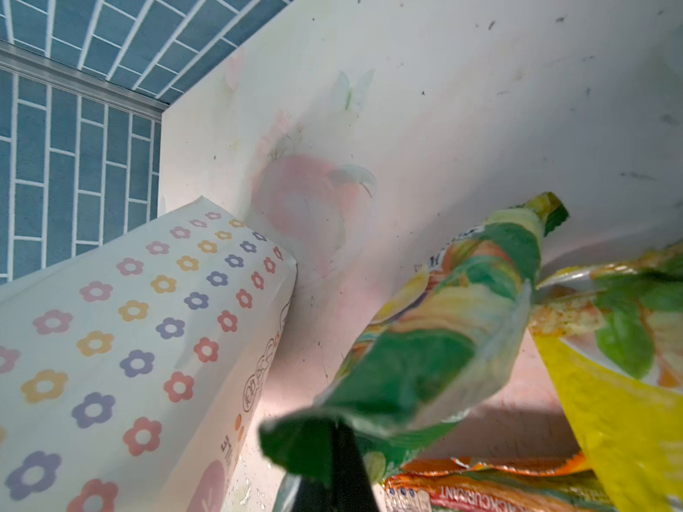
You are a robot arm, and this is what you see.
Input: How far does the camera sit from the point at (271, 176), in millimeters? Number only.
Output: 319
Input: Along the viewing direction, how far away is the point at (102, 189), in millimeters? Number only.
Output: 574
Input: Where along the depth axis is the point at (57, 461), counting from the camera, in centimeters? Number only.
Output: 10.5
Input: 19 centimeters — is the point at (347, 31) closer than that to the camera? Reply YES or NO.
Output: NO.
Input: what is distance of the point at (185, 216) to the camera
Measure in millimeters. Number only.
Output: 236
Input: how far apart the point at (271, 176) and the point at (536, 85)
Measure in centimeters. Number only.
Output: 24.0
